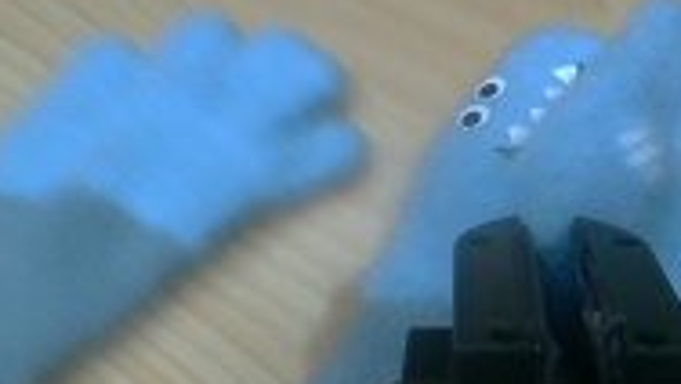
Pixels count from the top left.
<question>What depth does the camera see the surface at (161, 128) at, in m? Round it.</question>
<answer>0.21</answer>
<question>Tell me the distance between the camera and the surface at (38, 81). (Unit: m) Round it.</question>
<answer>0.24</answer>
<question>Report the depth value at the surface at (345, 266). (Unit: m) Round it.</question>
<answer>0.20</answer>
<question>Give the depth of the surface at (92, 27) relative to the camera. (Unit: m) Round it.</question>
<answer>0.25</answer>
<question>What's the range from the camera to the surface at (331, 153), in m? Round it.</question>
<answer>0.21</answer>
